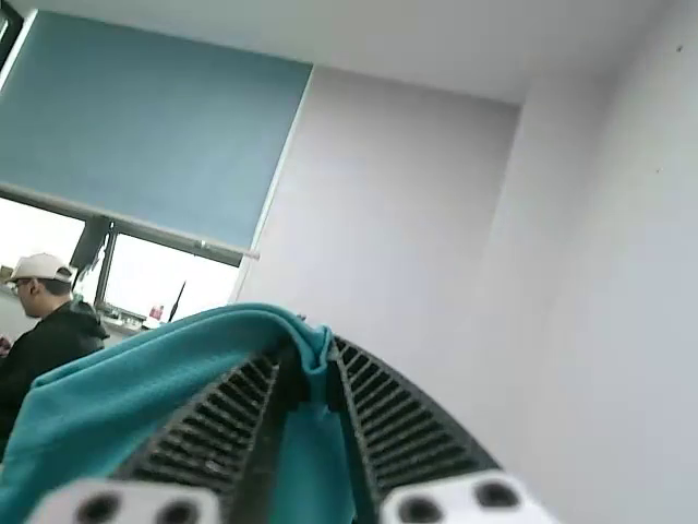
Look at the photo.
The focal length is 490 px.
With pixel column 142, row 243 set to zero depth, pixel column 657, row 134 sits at -0.85 meters.
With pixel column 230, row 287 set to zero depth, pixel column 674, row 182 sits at -0.89 meters.
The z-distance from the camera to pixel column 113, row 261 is 2.19 meters.
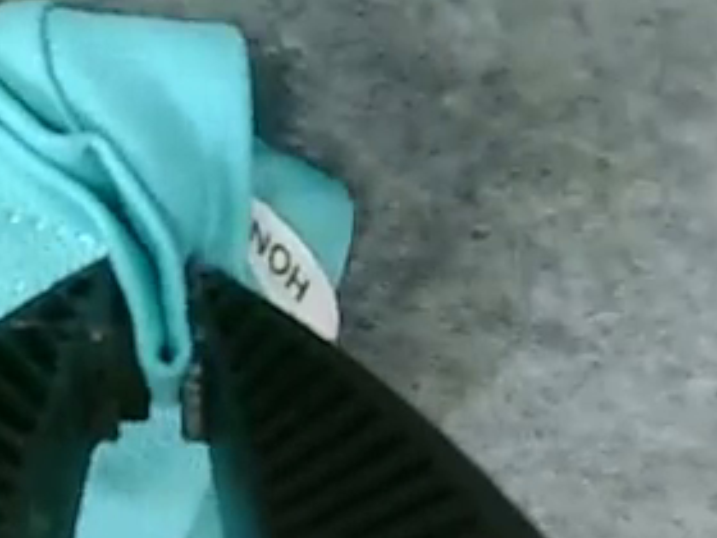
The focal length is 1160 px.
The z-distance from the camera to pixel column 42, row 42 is 0.12 meters.
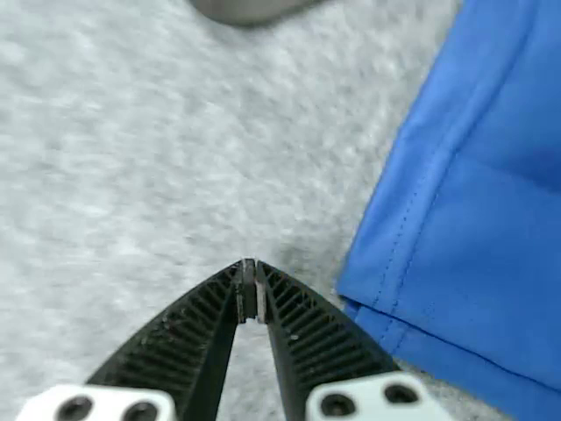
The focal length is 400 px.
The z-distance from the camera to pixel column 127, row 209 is 0.14 meters.
